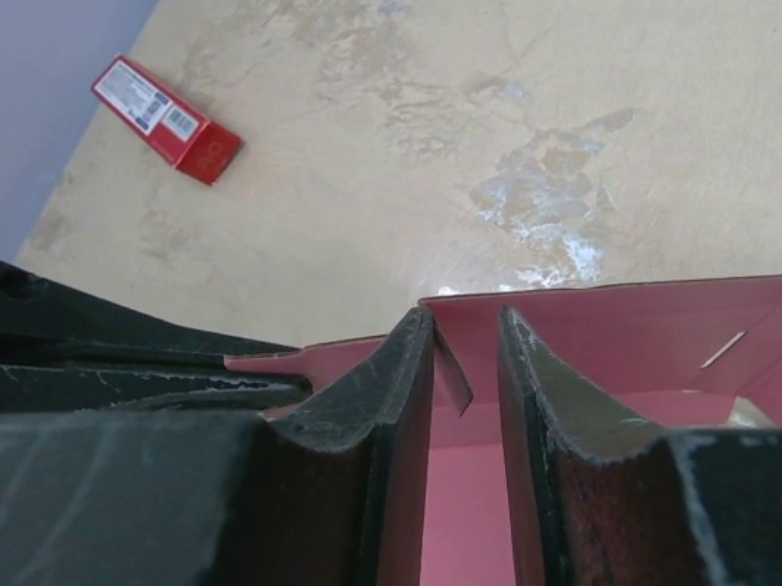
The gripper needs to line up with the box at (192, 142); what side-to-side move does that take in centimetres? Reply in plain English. Close to 22.3 cm left.
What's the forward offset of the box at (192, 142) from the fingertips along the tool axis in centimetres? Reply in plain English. About 28.1 cm along the axis.
